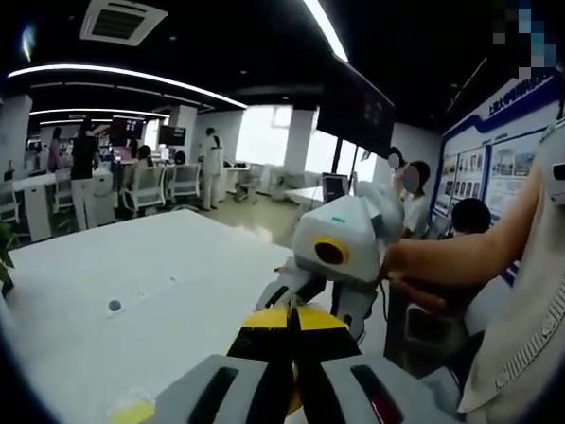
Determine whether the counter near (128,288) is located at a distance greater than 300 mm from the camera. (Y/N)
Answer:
Y
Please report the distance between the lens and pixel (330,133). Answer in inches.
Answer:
roughly 28.7 in
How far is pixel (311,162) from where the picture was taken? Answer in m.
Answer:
roughly 4.935 m
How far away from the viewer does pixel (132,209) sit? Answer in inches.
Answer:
roughly 82.2 in
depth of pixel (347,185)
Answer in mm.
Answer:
roughly 1104 mm
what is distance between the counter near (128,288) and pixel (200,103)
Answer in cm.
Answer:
roughly 650.6 cm
